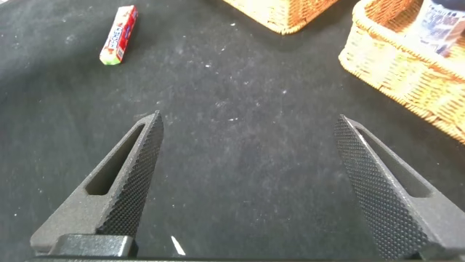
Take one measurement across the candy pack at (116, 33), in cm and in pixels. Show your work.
Real span ~ 3.1 cm
Endpoints: (110, 31), (129, 38)
Span in the image = sqrt((129 - 110)**2 + (38 - 31)**2) = 20 px
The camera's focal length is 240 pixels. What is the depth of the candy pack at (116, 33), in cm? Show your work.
Distance from the camera = focal length * real span / span in the image = 240 * 3.1 / 20 = 37.2 cm
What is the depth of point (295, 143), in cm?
25.8
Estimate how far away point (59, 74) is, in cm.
37.9
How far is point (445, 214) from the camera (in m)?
0.076
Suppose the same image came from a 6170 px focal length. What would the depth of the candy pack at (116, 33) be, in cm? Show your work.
Distance from the camera = focal length * real span / span in the image = 6170 * 3.1 / 20 = 956.4 cm
